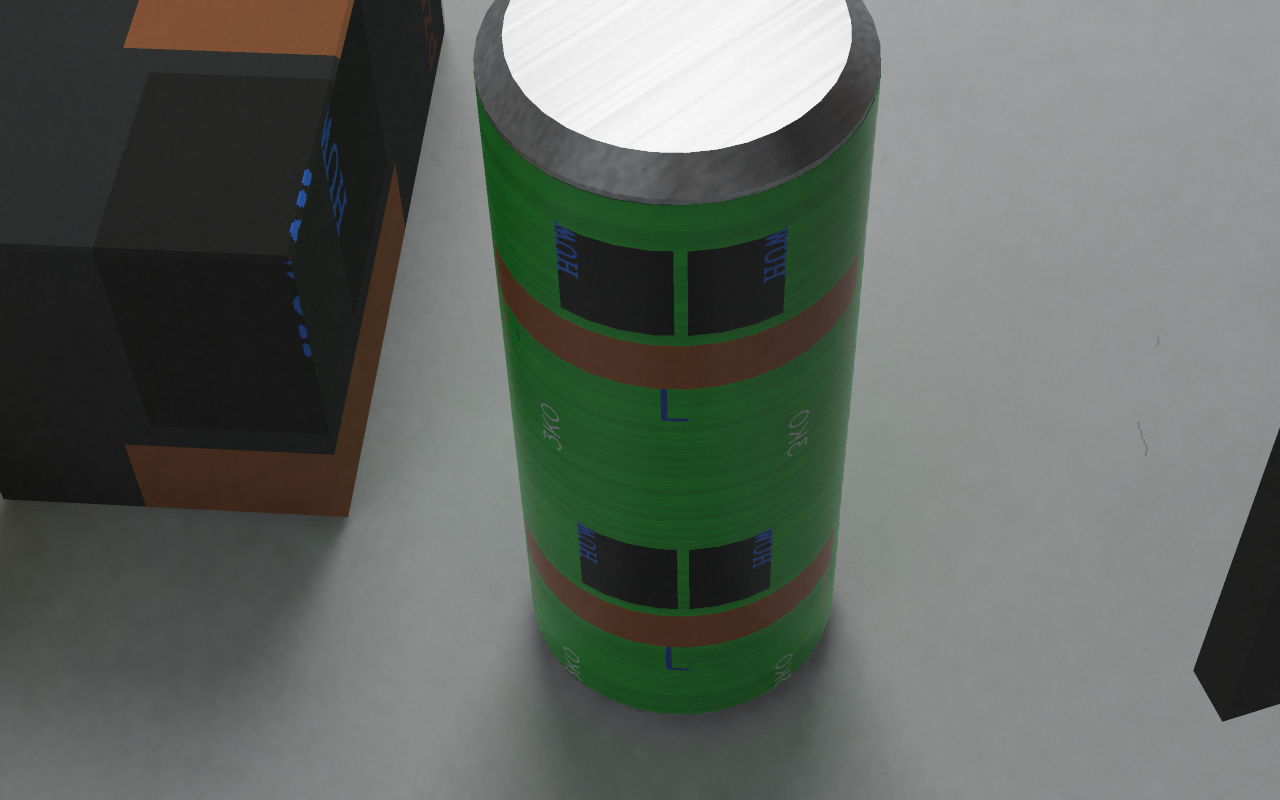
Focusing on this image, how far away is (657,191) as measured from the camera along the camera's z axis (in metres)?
0.257

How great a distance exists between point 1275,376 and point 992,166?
7.5 cm

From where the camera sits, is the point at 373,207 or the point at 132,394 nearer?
the point at 132,394

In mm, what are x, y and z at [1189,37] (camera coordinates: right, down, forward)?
(121, -80, 464)

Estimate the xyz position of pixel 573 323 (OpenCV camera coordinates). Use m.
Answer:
(-0.009, -0.010, 0.282)

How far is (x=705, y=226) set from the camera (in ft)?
0.858

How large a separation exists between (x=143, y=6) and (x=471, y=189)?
3.56 inches

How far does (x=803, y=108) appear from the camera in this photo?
26.1 centimetres

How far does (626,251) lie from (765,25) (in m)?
0.035

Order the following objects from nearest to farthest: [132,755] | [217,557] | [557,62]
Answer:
[557,62] → [132,755] → [217,557]

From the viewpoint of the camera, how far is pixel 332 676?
0.367 meters

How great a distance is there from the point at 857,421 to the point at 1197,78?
0.122 metres

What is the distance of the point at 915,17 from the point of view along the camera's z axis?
47.0 centimetres

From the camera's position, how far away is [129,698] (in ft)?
1.199

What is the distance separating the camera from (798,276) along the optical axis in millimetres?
276

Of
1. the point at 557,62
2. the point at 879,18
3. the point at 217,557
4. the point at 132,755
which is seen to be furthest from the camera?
the point at 879,18

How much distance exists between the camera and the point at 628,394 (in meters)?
0.289

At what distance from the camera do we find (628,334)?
27.9cm

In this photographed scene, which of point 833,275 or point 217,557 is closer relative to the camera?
point 833,275

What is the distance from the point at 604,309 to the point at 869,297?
15.1 centimetres

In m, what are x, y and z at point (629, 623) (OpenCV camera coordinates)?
(-0.002, 0.036, 0.336)

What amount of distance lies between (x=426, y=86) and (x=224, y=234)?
12.2 centimetres

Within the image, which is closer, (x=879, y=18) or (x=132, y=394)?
(x=132, y=394)
